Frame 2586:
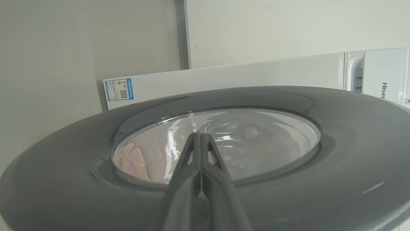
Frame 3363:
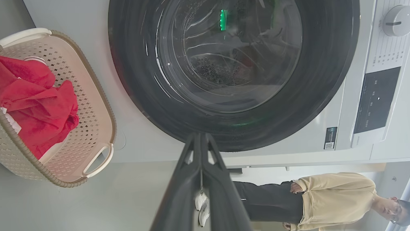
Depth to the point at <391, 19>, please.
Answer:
37.0 centimeters
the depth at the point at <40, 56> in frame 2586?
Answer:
45.5 centimeters
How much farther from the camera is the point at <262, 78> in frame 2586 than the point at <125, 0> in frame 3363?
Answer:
7.2 centimeters
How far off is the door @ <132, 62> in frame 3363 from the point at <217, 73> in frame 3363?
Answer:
20.4 centimeters
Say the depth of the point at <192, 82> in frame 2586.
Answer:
50.5 centimeters
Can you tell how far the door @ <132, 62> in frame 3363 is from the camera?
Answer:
43.9 centimeters
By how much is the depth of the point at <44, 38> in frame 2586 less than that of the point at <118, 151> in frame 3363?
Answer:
14.7 centimeters
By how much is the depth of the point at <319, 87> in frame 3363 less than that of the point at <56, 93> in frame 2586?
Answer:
9.1 centimeters
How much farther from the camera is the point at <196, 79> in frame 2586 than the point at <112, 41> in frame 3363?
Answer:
7.0 centimeters
